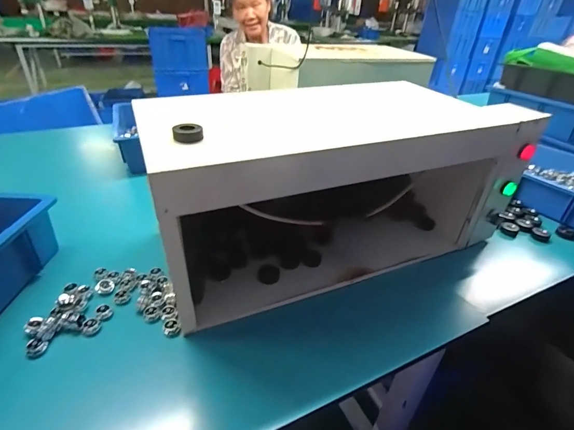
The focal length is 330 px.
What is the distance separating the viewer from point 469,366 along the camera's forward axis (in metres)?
0.664

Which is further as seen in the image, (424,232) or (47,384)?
(424,232)

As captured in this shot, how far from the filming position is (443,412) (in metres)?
0.664

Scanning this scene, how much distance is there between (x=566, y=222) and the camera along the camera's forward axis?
0.832m

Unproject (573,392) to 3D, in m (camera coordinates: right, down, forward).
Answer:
(0.493, 0.307, 0.575)

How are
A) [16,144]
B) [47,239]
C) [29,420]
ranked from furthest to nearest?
[16,144] → [47,239] → [29,420]

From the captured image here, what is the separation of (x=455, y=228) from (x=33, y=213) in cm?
81.5

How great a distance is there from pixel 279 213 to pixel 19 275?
0.462 meters

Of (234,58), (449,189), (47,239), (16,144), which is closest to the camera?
(47,239)

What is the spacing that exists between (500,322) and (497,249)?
0.715 feet

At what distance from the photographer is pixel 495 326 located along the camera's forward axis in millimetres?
650

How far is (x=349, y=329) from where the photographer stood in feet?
1.874

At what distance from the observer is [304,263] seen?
2.125 feet

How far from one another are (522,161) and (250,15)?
4.619 feet

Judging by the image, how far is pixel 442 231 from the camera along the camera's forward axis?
2.461ft

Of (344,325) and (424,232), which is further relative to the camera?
(424,232)

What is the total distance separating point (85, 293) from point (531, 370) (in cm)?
79.7

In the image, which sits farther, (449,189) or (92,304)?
(449,189)

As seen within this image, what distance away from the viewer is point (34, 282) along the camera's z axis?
1.983 ft

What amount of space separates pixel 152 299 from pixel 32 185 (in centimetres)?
93.9

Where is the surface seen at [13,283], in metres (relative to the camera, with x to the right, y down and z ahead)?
(-0.459, 0.114, 0.558)

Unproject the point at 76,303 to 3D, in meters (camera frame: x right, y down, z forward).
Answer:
(-0.338, 0.143, 0.536)

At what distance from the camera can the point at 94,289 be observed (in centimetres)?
56.8
